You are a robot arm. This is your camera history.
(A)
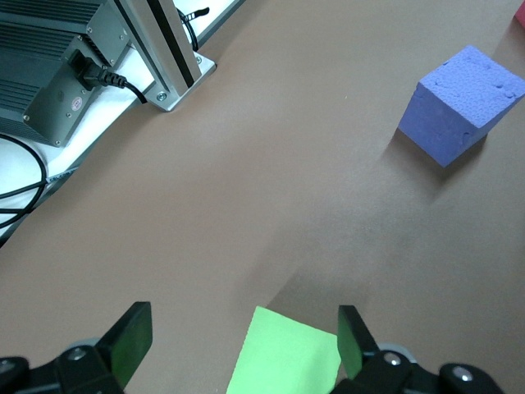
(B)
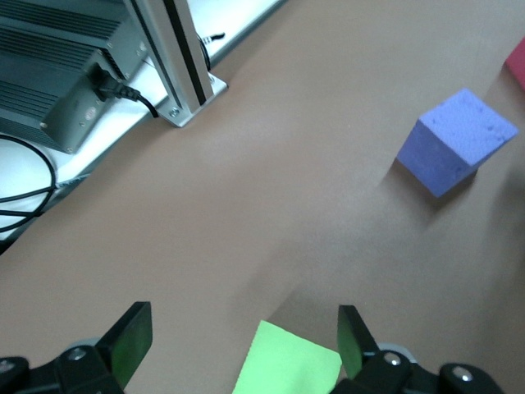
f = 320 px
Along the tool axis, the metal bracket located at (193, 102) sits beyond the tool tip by 0.208 metres.
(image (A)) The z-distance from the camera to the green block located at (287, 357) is 0.195 metres.
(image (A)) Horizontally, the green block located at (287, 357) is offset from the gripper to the right.
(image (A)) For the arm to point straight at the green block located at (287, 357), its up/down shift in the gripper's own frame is 0.037 metres down.
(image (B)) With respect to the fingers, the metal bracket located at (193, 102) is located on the left.
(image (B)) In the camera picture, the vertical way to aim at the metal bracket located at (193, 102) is up.
